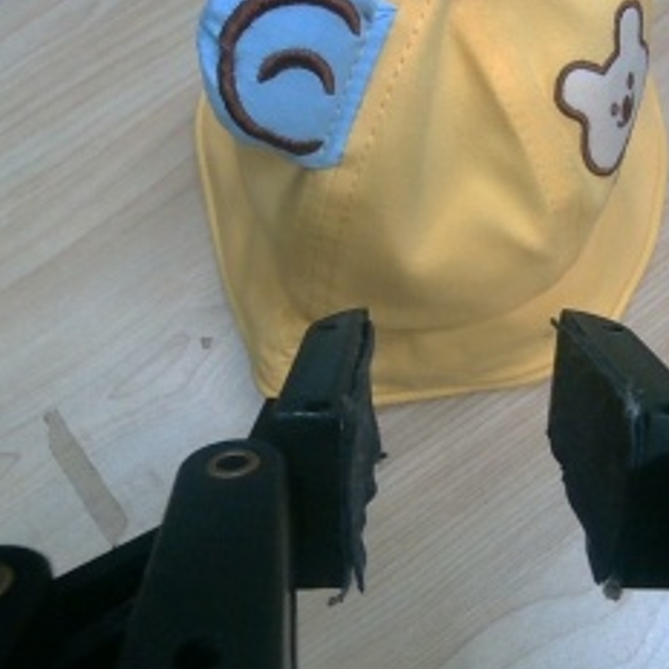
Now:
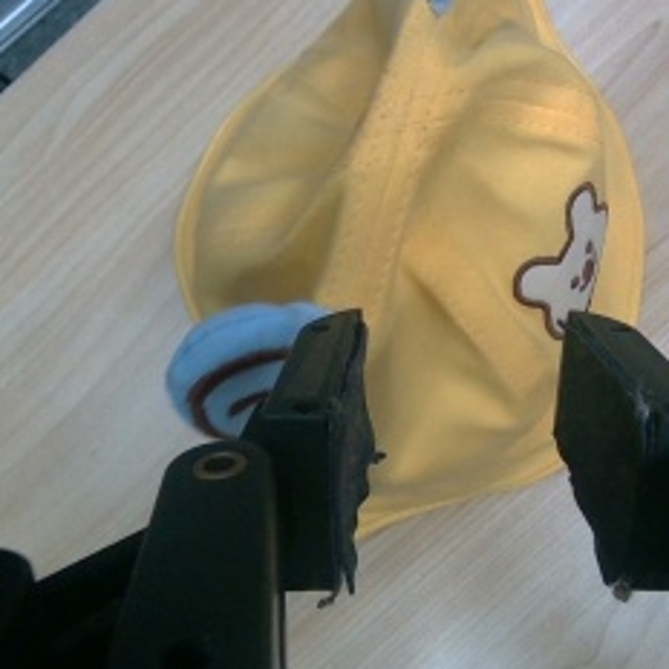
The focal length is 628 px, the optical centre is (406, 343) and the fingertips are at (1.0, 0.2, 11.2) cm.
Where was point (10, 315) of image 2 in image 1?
[8, 161]
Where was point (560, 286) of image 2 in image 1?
[603, 105]
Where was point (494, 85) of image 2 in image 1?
out of view
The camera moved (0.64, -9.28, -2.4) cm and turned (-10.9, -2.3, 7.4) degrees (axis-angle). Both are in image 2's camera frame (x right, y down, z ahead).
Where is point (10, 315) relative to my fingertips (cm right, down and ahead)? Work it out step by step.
Same point in image 1: (8, 161)
Lens distortion: small
Corrected for the turn = (8, 161) rotated by (10.9, 2.3, -7.4) degrees = (-12, 85)
Shift in y = 85 − 315 = -230 px
Pixels from centre = 85 − 343 = -258 px
Depth = (focal length × move down − pixels from centre × move ahead) / shift = (628 × (-9.28) − (-258) × (-2.4)) / (-230) = (-5827.84 − 619.2) / (-230) = -6447.04 / (-230) = 28.0 cm
Right of the camera ≈ -17.9 cm
Down from the camera ≈ -1.3 cm
From the fingertips = (right, down, depth) − fingertips = (-17.9, -1.3, 28.0) − (1.0, 0.2, 11.2) = (-18.9, -1.5, 16.8) cm
Between the fingers? no
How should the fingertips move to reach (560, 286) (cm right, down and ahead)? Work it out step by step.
Same point in image 1: (603, 105)
Lens distortion: small
Corrected for the turn = (603, 105) rotated by (10.9, 2.3, -7.4) degrees = (609, -78)
Shift in y = -78 − 286 = -364 px
Pixels from centre = -78 − 343 = -421 px
Depth = (focal length × move down − pixels from centre × move ahead) / shift = (628 × (-9.28) − (-421) × (-2.4)) / (-364) = (-5827.84 − 1010.4) / (-364) = -6838.24 / (-364) = 18.8 cm
Right of the camera = (x − centre x) × depth / focal length = (560 − 406) × 18.8 / 628 = 4.6 cm
Down from the camera = (y − centre y) × depth / focal length = (286 − 343) × 18.8 / 628 = -1.7 cm
From the fingertips = (right, down, depth) − fingertips = (4.6, -1.7, 18.8) − (1.0, 0.2, 11.2) = (3.6, -1.9, 7.6) cm
Between the fingers? no
